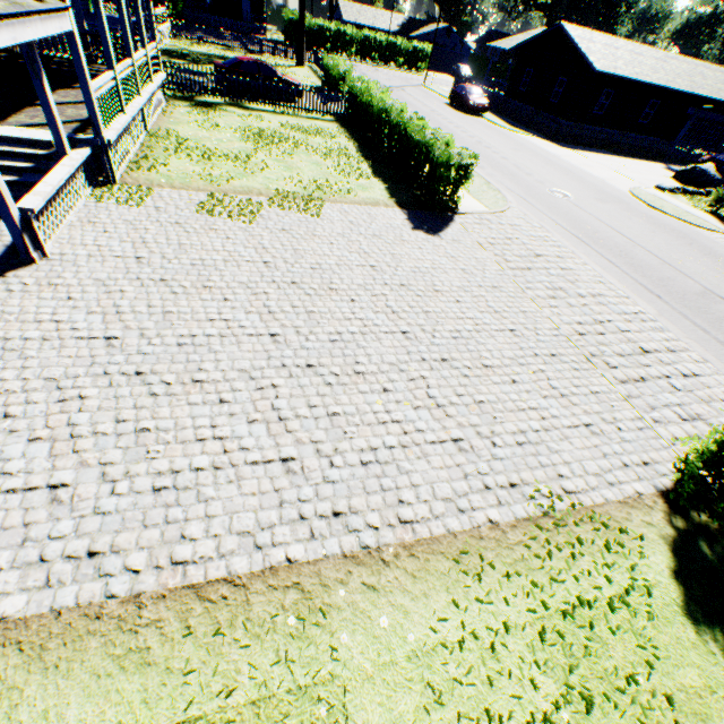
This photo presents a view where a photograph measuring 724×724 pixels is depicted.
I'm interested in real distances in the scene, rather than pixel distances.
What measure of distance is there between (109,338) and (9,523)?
286 centimetres

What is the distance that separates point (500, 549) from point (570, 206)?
16.1 metres

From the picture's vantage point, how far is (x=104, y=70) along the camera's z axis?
47.5 feet

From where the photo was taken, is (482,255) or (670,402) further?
(482,255)

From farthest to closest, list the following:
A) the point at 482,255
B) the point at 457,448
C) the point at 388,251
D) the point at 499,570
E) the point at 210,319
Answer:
1. the point at 482,255
2. the point at 388,251
3. the point at 210,319
4. the point at 457,448
5. the point at 499,570

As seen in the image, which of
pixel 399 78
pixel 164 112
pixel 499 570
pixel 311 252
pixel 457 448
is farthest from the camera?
pixel 399 78

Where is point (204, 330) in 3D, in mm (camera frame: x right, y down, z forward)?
(-2694, -531, 6180)

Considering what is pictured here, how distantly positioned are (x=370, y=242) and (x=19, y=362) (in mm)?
7565

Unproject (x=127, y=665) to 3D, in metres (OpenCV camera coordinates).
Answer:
(-2.00, 2.59, 3.08)

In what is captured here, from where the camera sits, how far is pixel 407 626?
11.9 feet

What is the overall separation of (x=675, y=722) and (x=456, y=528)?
2.49 metres

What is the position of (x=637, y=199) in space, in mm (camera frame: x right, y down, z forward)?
(14137, -8331, 18578)

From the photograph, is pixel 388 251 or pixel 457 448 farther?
pixel 388 251

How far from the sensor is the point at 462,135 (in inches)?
911

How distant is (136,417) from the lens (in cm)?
477

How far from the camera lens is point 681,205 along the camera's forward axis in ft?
62.4

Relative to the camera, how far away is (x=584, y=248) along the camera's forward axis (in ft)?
39.8

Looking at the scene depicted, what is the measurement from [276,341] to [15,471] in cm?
365

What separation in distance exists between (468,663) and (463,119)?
1313 inches

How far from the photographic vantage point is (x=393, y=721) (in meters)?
3.12

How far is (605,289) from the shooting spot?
10031 mm

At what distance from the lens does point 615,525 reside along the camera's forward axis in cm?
486

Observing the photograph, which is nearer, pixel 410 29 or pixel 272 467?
pixel 272 467
